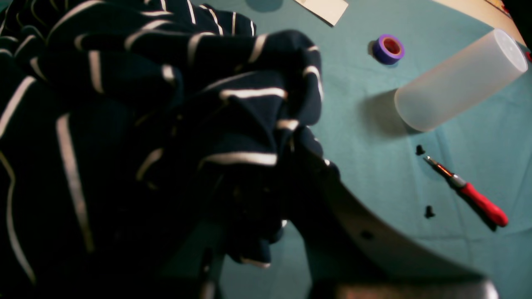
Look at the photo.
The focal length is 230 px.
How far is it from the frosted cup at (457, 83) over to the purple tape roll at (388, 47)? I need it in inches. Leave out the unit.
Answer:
5.7
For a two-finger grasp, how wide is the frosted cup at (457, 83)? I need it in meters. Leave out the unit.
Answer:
0.067
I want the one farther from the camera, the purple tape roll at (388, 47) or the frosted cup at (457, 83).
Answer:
purple tape roll
